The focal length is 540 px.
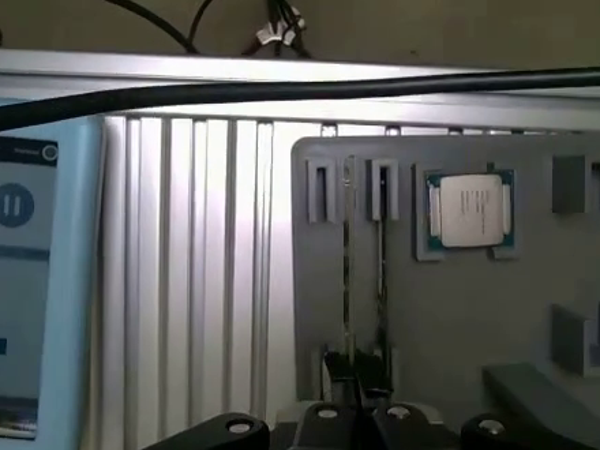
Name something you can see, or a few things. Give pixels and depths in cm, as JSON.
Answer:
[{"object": "grey holder", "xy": [476, 337], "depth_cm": 33.2}]

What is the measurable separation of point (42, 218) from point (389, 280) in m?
0.200

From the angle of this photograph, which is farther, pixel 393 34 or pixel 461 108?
pixel 393 34

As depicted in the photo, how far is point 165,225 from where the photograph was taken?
0.332 metres

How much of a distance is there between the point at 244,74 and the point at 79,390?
205mm

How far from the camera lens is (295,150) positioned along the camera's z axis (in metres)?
0.321

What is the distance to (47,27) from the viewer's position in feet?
3.768

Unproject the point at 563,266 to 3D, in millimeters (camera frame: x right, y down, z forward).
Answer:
(165, 26, 331)

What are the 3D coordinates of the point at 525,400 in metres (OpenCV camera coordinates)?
(0.120, 0.093, 0.281)

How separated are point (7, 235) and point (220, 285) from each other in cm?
12.1

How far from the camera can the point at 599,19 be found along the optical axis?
118.9 centimetres

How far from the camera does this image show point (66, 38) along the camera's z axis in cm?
115.1

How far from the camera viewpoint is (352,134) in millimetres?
331

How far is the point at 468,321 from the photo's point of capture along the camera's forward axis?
33.1 centimetres

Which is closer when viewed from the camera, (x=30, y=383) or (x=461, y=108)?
(x=30, y=383)

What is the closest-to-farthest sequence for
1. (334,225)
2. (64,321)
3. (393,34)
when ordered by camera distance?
1. (64,321)
2. (334,225)
3. (393,34)

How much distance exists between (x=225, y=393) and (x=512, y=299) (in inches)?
7.41

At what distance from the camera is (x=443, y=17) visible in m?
1.179
